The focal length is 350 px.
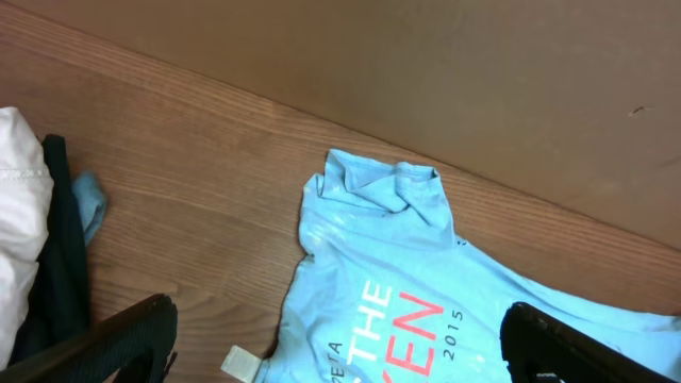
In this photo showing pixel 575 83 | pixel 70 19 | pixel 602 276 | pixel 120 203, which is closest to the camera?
pixel 575 83

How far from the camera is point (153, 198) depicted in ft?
1.29

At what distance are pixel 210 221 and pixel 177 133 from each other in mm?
119

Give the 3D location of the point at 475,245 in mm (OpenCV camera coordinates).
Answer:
(179, 71, 464)

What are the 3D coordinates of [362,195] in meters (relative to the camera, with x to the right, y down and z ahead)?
(0.025, 0.003, 0.437)

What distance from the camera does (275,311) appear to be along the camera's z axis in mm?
385

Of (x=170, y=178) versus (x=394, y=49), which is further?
(x=170, y=178)

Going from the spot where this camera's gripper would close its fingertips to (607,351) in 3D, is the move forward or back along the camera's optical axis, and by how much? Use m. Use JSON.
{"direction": "back", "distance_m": 0.030}

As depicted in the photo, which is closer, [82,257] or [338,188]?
[82,257]

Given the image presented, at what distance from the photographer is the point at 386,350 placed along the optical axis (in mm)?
398

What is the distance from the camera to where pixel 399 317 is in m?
0.41

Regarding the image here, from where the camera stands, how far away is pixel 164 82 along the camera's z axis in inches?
17.18

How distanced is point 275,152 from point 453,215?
0.25m

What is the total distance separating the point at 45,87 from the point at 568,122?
588 millimetres

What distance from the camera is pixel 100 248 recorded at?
1.200 feet

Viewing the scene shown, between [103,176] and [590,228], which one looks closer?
[103,176]

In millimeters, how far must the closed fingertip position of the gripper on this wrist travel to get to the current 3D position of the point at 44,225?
297

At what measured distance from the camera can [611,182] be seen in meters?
0.43

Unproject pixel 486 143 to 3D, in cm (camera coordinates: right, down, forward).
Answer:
(17.7, -6.0, 42.1)

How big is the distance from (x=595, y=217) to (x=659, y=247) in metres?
0.12

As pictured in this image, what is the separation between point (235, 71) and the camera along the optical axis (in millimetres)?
424

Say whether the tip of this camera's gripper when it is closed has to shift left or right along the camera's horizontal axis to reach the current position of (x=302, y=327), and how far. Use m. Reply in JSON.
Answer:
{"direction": "left", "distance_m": 0.043}

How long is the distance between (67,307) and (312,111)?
0.33 m

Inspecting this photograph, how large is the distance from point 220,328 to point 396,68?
0.33m

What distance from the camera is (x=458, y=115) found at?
38.9 centimetres

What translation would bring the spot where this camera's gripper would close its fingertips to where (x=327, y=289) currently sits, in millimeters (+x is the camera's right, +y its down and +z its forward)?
(-16, 80, 308)

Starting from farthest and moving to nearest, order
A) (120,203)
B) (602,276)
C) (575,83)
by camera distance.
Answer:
(602,276)
(120,203)
(575,83)
